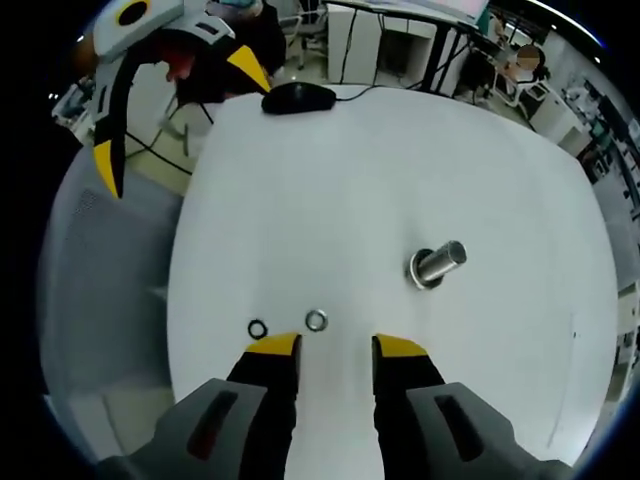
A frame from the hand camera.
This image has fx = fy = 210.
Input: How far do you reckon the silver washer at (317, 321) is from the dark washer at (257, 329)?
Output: 5.3 cm
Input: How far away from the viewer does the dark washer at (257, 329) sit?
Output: 16.7 cm
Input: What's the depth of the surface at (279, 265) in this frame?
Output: 18.7 cm
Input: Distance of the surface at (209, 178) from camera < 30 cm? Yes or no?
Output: yes
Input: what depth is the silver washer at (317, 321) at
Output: 17.0 cm
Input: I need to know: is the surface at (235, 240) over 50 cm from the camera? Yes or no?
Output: no
